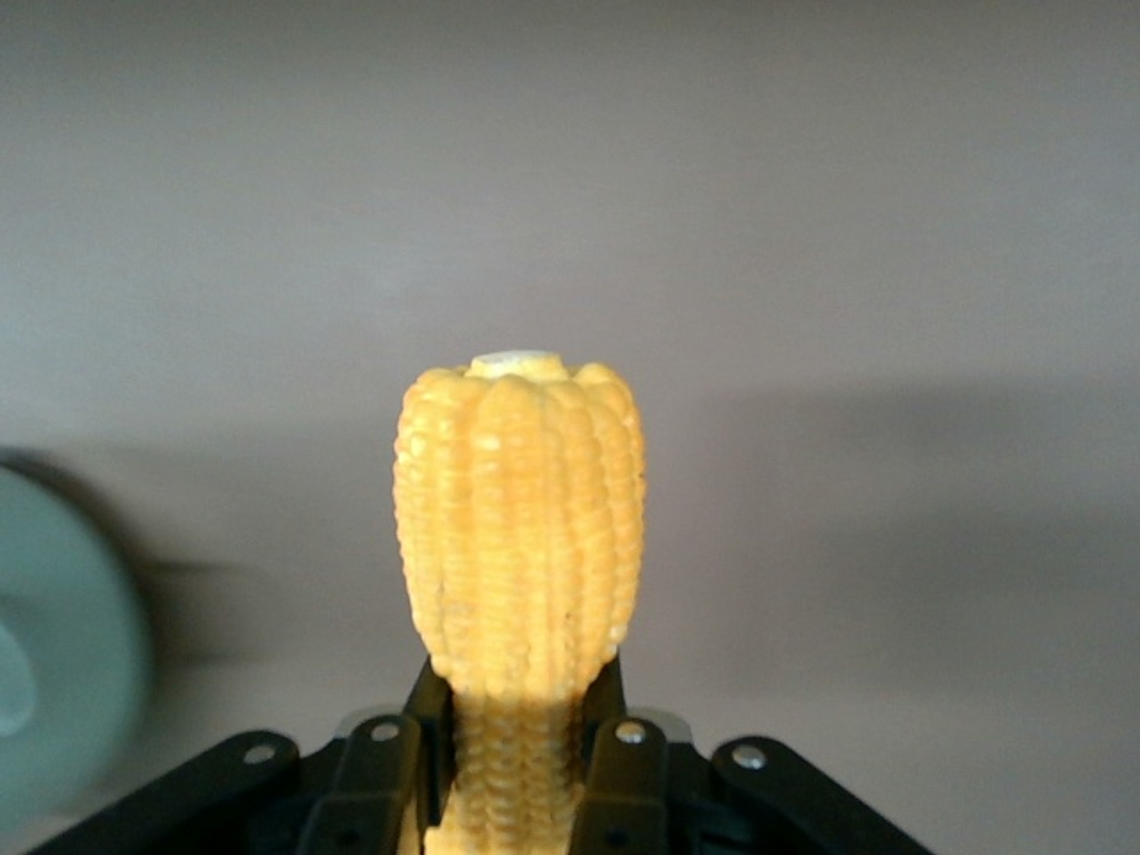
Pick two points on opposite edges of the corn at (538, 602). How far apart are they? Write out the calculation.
Actual span ≈ 4.3 cm
Edges: (412, 602), (633, 602)
Span in the image = 633 - 412 = 221 px
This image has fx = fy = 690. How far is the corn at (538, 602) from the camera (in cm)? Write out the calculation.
Distance from the camera = focal length * actual span / span in the image = 690 * 4.3 / 221 = 13.4 cm
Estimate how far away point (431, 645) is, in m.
0.14
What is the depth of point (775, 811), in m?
0.10
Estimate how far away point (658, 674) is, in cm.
40.6
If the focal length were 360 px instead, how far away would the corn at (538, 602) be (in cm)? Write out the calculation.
Distance from the camera = focal length * actual span / span in the image = 360 * 4.3 / 221 = 7.0 cm
